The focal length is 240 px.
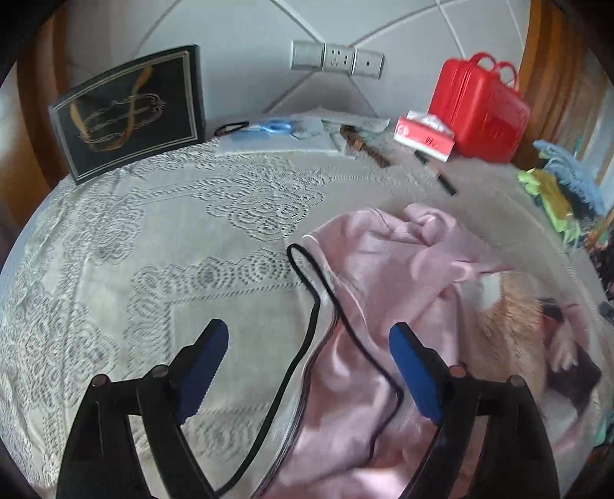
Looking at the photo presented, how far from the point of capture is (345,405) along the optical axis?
14.1cm

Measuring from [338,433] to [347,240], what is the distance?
0.560 ft

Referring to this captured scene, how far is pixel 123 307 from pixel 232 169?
0.714ft

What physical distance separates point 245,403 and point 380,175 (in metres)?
0.32

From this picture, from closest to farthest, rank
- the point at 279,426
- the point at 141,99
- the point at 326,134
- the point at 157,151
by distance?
the point at 279,426 < the point at 141,99 < the point at 157,151 < the point at 326,134

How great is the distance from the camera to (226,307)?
17.9 cm

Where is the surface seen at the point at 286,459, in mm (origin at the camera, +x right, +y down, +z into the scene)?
(-13, 133, 115)

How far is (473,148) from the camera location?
372 mm

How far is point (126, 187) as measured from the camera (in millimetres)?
263

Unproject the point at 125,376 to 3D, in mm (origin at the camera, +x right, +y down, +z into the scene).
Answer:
(-143, 94, 129)

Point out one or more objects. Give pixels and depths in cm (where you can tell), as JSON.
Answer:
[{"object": "red case", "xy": [479, 111], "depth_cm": 30.3}, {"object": "black cord", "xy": [316, 306]}, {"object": "pink garment", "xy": [388, 291], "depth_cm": 19.6}, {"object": "tissue box", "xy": [424, 136], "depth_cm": 34.8}, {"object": "black gift bag", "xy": [127, 111], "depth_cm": 22.0}, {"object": "lace tablecloth", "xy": [153, 238]}]

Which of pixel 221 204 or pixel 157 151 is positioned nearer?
pixel 221 204

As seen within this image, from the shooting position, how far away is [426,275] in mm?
209

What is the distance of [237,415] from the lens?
0.13m

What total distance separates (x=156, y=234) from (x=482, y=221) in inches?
17.22

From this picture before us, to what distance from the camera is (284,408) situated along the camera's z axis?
13.8 centimetres

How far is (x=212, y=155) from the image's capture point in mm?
314

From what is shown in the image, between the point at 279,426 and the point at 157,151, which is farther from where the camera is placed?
the point at 157,151
